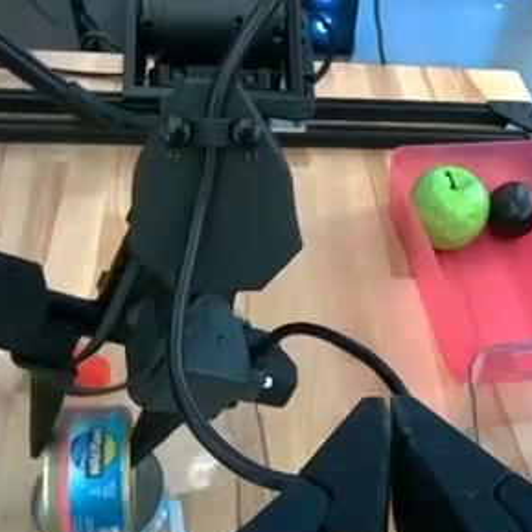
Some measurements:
Is the green apple located at (450, 196) under 0.2 metres across?
yep
versus the tuna can located at (98, 497), is the green apple located at (450, 196) farther or closer in camera depth?
farther
Which way along the image's horizontal axis does the tuna can located at (98, 497) need to go to meet the green apple located at (450, 196)? Reply with left or right.
right
Down or up in the picture: which way must the tuna can located at (98, 497) go to end up at the green apple located at (450, 196)?
up
